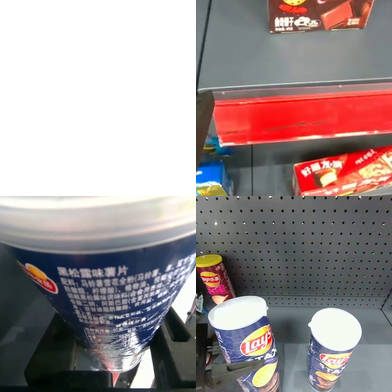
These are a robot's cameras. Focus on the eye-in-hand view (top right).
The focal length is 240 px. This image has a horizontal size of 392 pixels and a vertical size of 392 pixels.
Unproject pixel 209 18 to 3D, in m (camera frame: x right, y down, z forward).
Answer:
(-0.080, -0.075, 0.224)

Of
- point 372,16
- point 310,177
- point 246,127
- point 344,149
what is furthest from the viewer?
point 344,149

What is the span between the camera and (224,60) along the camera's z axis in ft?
0.646

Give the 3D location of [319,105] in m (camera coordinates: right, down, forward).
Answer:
(0.020, 0.006, 0.187)

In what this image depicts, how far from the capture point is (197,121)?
9.8cm

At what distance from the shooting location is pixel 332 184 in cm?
42.9

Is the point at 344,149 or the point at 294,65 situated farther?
the point at 344,149

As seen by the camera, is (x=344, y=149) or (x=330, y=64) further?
(x=344, y=149)

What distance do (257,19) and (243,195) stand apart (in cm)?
39.9

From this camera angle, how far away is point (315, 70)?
19.4 centimetres

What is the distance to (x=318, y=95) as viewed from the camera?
185mm

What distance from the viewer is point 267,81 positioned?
187mm

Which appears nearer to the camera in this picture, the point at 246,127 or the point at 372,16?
the point at 246,127

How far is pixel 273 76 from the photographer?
19.0 centimetres

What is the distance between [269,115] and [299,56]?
0.056 metres

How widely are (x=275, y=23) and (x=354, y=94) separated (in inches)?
3.58

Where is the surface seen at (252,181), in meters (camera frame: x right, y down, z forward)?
(-0.091, 0.185, 0.511)

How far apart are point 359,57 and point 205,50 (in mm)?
132

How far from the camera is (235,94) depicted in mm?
181

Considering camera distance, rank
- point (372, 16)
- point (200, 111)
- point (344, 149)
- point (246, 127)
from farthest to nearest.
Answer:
point (344, 149)
point (372, 16)
point (246, 127)
point (200, 111)

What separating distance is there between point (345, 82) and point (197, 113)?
0.123m

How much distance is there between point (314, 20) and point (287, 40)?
30 mm

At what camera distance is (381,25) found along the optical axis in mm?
225
